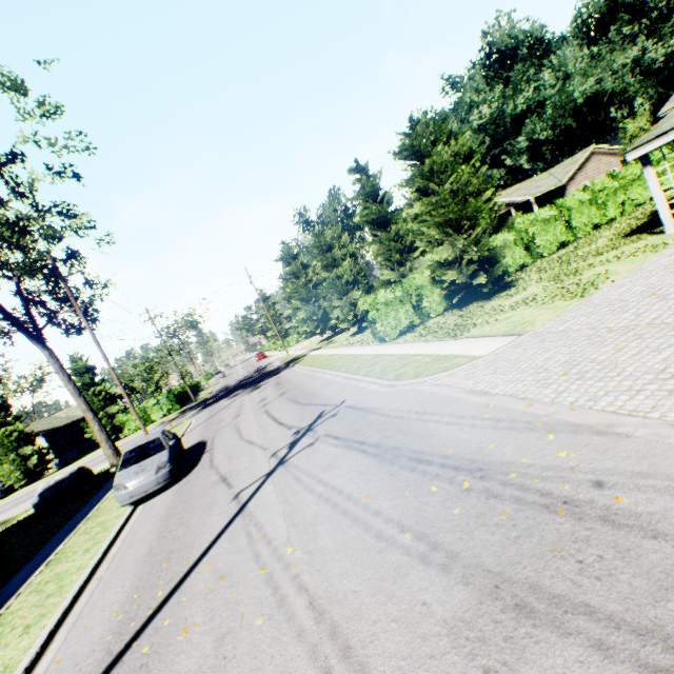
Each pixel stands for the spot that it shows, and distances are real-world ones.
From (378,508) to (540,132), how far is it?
64.2 m

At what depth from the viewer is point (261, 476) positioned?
8.54 m

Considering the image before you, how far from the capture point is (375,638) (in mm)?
3270

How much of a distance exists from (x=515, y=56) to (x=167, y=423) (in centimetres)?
8365

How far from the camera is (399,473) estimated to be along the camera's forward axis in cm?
579

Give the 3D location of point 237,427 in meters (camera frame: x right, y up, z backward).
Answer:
(-4.64, -4.20, -15.72)

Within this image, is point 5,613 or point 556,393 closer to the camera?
point 556,393

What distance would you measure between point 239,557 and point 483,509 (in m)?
4.03

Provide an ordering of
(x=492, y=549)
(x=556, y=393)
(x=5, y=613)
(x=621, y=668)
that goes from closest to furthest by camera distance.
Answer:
(x=621, y=668) < (x=492, y=549) < (x=556, y=393) < (x=5, y=613)

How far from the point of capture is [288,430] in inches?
450

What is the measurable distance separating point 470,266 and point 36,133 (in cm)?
2173

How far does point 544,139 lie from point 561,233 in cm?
4103

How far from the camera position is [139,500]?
11367 mm

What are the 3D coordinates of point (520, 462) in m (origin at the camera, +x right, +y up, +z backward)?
(2.54, -1.74, -4.66)

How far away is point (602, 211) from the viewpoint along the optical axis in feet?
76.4

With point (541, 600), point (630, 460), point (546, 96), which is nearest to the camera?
point (541, 600)

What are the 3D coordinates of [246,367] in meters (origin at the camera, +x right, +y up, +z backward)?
(-17.37, -5.79, -65.00)

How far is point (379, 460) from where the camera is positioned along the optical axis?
653cm

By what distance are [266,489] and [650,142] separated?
17330 millimetres

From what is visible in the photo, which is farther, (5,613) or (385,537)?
(5,613)

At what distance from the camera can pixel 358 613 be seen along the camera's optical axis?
11.9 feet

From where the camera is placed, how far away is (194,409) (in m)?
33.1
